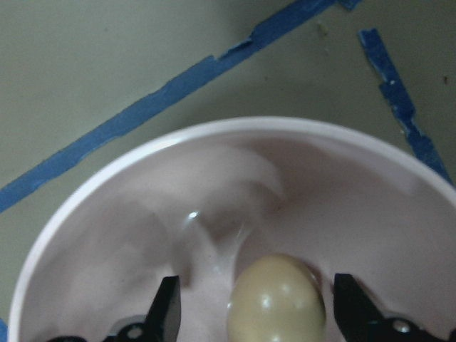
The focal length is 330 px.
Prompt: how far is the egg at pixel (276, 306) away from the gripper tips
No need to be exact.
Response: 3 centimetres

